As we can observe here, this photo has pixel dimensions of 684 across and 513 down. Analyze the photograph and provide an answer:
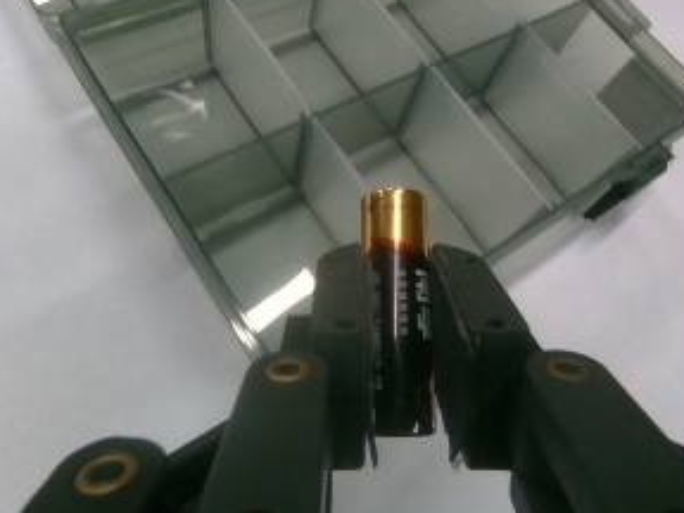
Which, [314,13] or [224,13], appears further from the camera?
[314,13]

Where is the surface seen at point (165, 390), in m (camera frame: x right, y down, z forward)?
(-0.054, 0.041, 0.157)

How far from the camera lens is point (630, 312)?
0.658 ft

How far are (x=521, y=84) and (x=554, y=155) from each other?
0.03m

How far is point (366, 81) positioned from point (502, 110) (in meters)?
0.06

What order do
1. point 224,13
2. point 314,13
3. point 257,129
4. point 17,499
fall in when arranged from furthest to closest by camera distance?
point 314,13 → point 257,129 → point 224,13 → point 17,499

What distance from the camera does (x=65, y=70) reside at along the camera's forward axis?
0.630ft

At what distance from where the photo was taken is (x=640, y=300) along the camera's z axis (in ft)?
0.67

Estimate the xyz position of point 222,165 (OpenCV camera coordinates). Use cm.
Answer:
(-3.4, -2.6, 14.9)

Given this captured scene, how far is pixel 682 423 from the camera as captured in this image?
186 millimetres

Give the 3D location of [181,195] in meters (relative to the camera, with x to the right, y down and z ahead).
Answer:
(-0.046, -0.018, 0.150)

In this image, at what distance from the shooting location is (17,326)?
6.13 inches

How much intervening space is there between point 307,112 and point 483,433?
11.3 centimetres

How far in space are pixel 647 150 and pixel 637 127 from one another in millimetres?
37

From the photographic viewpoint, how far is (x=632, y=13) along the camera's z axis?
213 mm

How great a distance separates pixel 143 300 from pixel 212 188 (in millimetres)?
43

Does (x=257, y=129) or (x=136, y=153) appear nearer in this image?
(x=136, y=153)

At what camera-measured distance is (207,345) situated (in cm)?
16.4

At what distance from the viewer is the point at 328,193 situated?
0.558ft

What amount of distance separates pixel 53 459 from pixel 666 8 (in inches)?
13.96

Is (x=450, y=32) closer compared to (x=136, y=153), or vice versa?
(x=136, y=153)

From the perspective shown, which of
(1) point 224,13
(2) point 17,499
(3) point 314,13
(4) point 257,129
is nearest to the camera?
(2) point 17,499

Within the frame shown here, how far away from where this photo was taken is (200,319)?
16.7 centimetres
